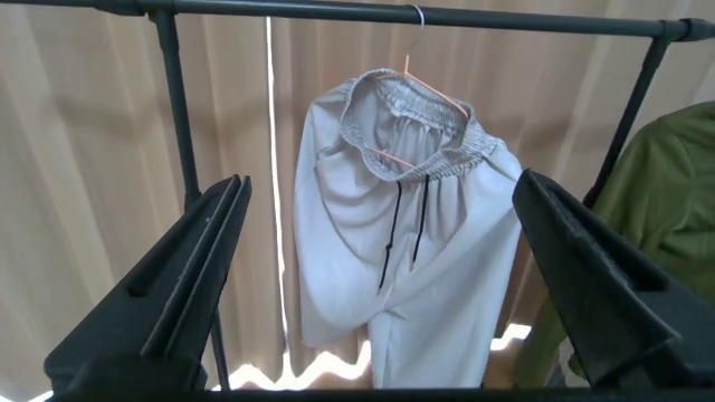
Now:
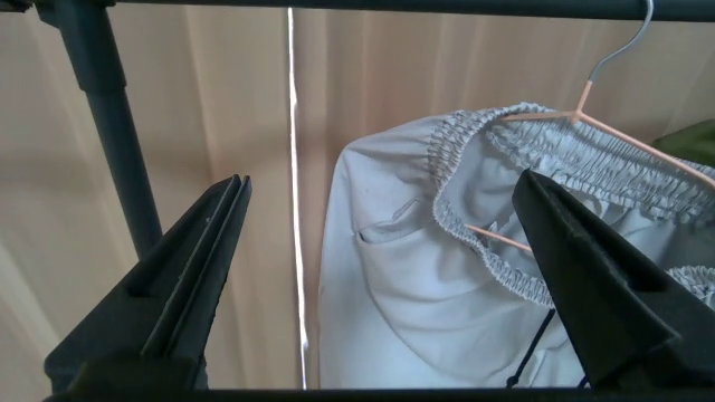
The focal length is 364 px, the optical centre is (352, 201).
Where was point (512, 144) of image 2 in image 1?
[384, 94]
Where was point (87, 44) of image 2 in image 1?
[168, 32]
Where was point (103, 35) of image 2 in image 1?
[174, 29]
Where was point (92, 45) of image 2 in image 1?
[170, 33]
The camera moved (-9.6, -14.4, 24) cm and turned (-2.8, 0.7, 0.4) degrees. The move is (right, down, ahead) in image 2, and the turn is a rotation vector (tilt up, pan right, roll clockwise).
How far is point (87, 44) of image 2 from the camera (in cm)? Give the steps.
Match in image 1: (168, 32)
Lens distortion: small
With the camera's turn undone = (168, 32) rotated by (2.8, -0.7, -0.4) degrees = (157, 10)
Disparity in x = 157 - 87 = 70 px
Pixels from centre = 157 - 352 = -195 px
Depth = (focal length × move right - pixels from centre × move ahead) / disparity = (364 × (-9.6) - (-195) × 24) / 70 = (-3494.4 - (-4680)) / 70 = 1185.6 / 70 = 16.9 cm
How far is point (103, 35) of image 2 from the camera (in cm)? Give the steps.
Match in image 1: (174, 29)
Lens distortion: small
With the camera's turn undone = (174, 29) rotated by (2.8, -0.7, -0.4) degrees = (163, 7)
Disparity in x = 163 - 103 = 60 px
Pixels from centre = 163 - 352 = -189 px
Depth = (focal length × move right - pixels from centre × move ahead) / disparity = (364 × (-9.6) - (-189) × 24) / 60 = (-3494.4 - (-4536)) / 60 = 1041.6 / 60 = 17.4 cm
